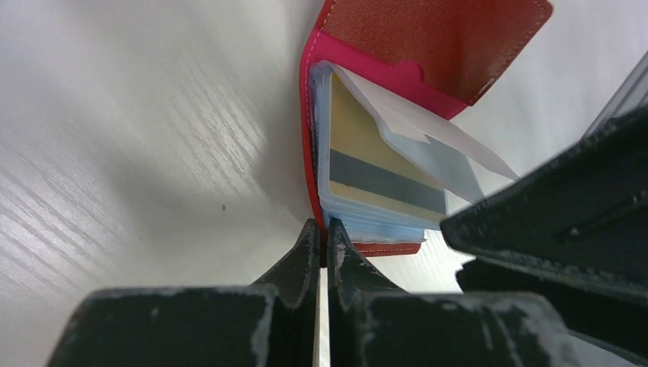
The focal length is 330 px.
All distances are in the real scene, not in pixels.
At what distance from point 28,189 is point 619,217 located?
183 millimetres

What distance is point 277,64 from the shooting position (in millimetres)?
143

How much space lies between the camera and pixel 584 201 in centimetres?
10.2

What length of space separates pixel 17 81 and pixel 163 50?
1.72 inches

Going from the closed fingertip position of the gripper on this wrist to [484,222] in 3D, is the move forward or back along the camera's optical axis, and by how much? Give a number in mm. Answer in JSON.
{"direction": "back", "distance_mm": 34}

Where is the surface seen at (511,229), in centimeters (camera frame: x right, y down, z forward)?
(6.1, 1.5, 11.0)

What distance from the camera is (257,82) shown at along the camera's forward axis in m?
0.140

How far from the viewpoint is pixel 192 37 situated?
124 millimetres

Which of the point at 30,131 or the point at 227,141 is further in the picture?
the point at 227,141

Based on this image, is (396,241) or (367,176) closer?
(367,176)

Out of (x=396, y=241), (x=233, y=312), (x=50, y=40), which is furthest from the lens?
(x=396, y=241)

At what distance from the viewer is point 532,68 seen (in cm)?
24.7

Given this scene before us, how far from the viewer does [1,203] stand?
103 mm

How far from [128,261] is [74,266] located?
1.6 cm

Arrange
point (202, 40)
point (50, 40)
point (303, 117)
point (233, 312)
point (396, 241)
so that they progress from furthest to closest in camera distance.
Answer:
1. point (396, 241)
2. point (303, 117)
3. point (202, 40)
4. point (50, 40)
5. point (233, 312)

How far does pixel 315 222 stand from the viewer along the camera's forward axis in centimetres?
13.5

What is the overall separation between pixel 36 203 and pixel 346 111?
114mm

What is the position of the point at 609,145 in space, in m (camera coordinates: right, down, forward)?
(0.087, -0.012, 0.102)

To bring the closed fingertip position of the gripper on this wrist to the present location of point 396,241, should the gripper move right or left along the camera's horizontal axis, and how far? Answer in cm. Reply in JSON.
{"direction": "right", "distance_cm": 3.6}

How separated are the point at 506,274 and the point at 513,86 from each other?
0.489ft

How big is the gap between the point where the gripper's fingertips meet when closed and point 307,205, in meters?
0.017

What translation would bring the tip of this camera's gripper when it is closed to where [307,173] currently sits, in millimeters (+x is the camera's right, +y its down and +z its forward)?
(-8, -23, 4)

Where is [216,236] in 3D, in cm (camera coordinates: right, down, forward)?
(-4.8, 2.2, 14.0)

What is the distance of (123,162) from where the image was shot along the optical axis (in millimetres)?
118

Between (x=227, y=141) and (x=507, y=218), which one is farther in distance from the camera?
(x=227, y=141)

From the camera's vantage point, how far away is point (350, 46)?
0.147 metres

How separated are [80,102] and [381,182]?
11.3 centimetres
